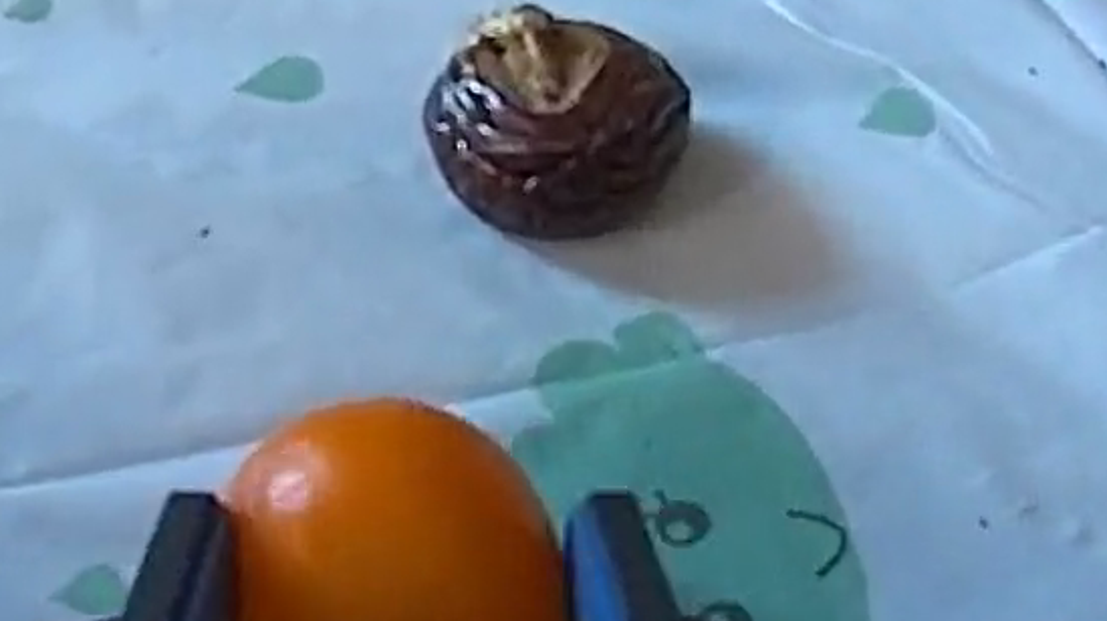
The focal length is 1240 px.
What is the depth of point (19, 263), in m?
0.168
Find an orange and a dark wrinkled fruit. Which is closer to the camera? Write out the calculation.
Orange: at (394, 547), depth ≈ 11.1 cm
Dark wrinkled fruit: at (551, 119), depth ≈ 16.7 cm
Depths: 11.1 < 16.7
Closer: orange
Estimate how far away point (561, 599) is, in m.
0.115
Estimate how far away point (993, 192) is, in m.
0.178
